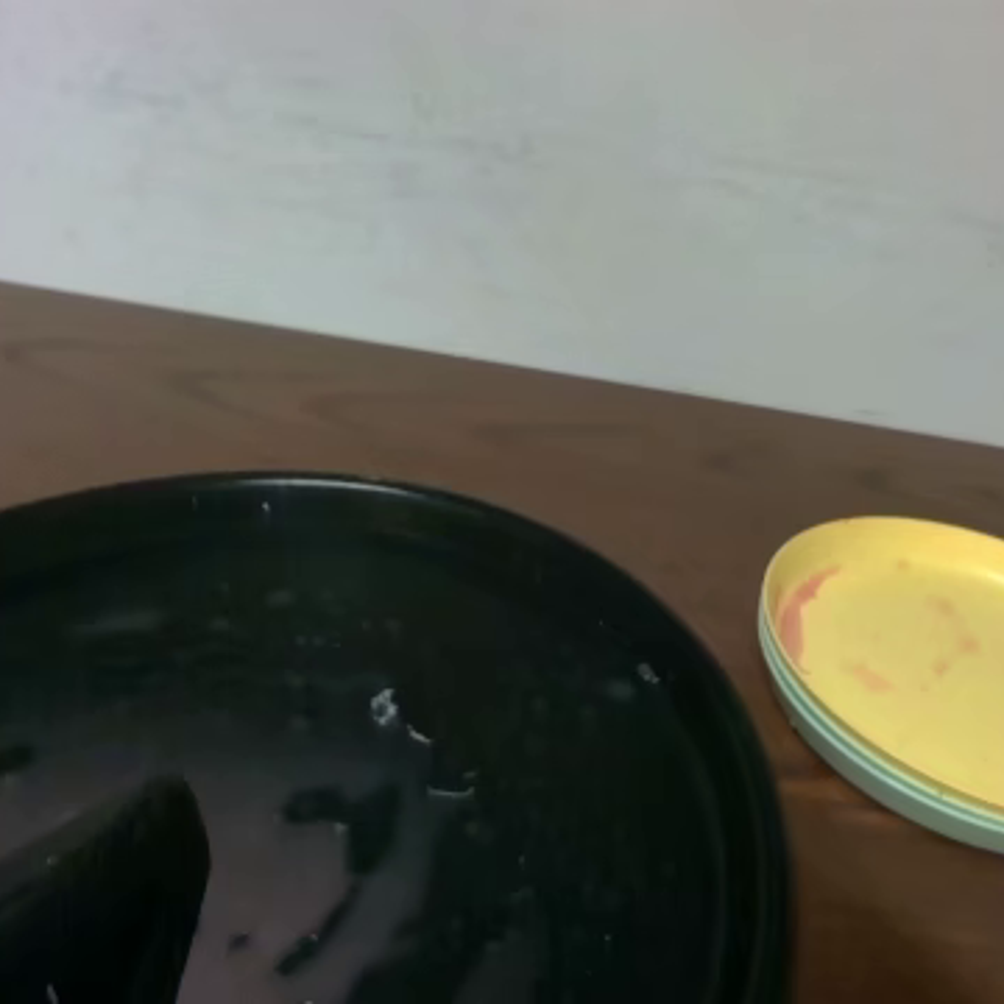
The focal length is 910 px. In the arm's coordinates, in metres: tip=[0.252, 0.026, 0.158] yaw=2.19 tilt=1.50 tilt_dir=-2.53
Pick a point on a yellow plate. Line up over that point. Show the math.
Yellow plate: pixel (969, 653)
Going straight down, the gripper lands: below the picture
Gap right in the picture ≈ 0.168 m
Gap up in the picture ≈ 0.246 m
Picture right, in the arm's axes = (cos(yaw), sin(yaw)) = (cos(2.19), sin(2.19)) = (-0.580, 0.814)
Picture up, in the arm's axes = (-sin(yaw), cos(yaw)) = (-0.814, -0.580)
Move = gap right · picture right + gap up · picture up = 0.168 · (-0.580, 0.814) + 0.246 · (-0.814, -0.580) = (-0.298, -0.006) m
New position = tip + move = (0.252, 0.026) + (-0.298, -0.006) = (-0.046, 0.020) m
Distance to move = √((-0.298)² + (-0.006)²) = 0.298 m
Already lined up (within 0.02 m)? 0.298 ≥ 0.02, so no
